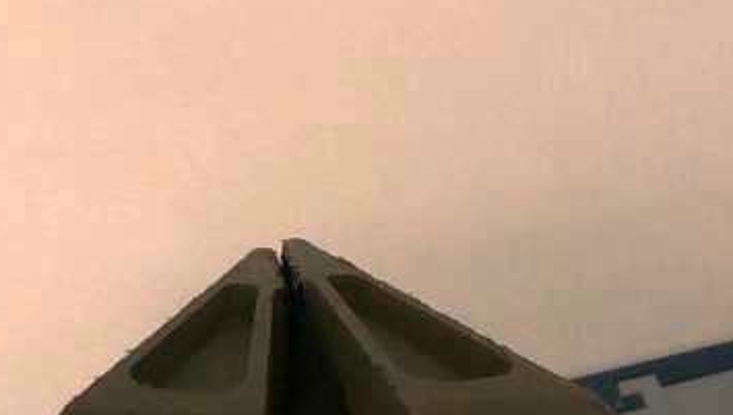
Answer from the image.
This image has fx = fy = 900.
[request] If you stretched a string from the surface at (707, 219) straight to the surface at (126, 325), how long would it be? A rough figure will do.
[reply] About 29 cm.
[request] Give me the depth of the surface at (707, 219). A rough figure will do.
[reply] Roughly 48 cm from the viewpoint.
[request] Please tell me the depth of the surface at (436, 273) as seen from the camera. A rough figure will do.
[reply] The depth is 44 cm.
